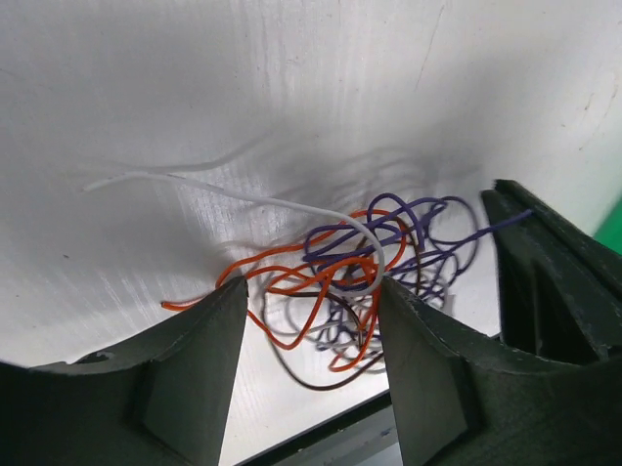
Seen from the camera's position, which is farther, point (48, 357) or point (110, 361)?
point (48, 357)

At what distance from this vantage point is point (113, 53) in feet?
0.273

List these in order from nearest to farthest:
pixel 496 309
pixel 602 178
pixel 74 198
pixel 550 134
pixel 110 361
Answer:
1. pixel 110 361
2. pixel 74 198
3. pixel 550 134
4. pixel 602 178
5. pixel 496 309

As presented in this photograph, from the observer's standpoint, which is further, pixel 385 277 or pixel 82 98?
pixel 385 277

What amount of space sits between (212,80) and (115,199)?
42 millimetres

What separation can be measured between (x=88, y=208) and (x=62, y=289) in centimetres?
3.2

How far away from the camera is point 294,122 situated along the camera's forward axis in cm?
11.3

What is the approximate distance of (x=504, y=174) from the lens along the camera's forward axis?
175 millimetres

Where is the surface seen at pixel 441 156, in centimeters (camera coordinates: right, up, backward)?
(5.1, 3.0, -14.9)

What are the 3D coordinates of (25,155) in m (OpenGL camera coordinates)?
(-0.067, 0.018, -0.089)

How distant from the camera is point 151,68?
0.289ft

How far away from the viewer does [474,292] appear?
25.1 cm

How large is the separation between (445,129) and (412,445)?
105 mm

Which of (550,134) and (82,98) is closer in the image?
(82,98)

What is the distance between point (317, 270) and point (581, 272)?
10.0 centimetres

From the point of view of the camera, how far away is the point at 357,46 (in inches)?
4.14

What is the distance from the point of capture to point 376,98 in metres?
0.119

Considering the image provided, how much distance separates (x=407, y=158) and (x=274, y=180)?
0.052m

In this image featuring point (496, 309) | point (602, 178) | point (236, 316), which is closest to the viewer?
point (236, 316)

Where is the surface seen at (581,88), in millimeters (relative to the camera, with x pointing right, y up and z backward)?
(112, 60, -157)

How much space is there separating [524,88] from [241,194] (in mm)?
113

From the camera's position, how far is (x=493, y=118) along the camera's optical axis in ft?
0.482

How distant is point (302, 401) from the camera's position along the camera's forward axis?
253 millimetres
